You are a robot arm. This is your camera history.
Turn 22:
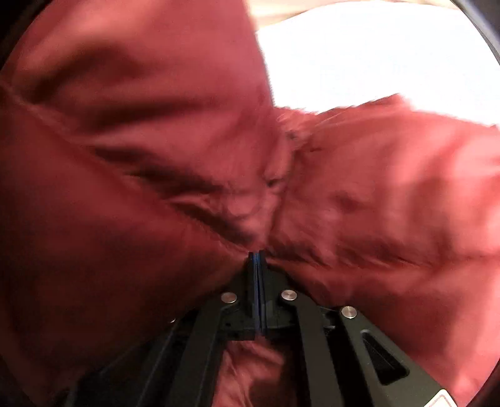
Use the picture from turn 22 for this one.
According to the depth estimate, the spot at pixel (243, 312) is 0.073 m from the camera.
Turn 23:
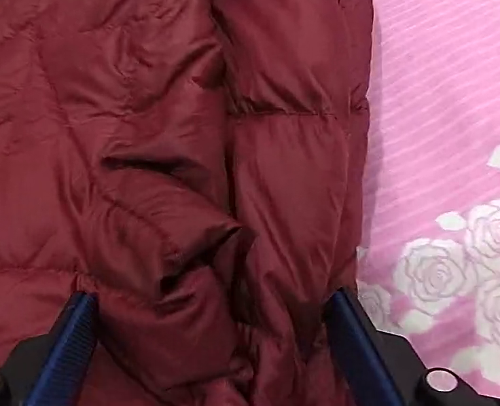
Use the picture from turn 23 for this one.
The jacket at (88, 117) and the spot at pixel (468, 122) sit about 0.145 m from each other.
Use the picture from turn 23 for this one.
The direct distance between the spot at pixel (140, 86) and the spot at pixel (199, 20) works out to 0.033 m.
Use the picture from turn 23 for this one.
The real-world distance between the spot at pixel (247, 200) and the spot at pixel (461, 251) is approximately 0.077 m.
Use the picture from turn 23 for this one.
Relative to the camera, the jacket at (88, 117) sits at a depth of 0.136 m.
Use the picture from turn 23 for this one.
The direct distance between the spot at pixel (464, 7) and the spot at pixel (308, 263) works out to 0.160 m.
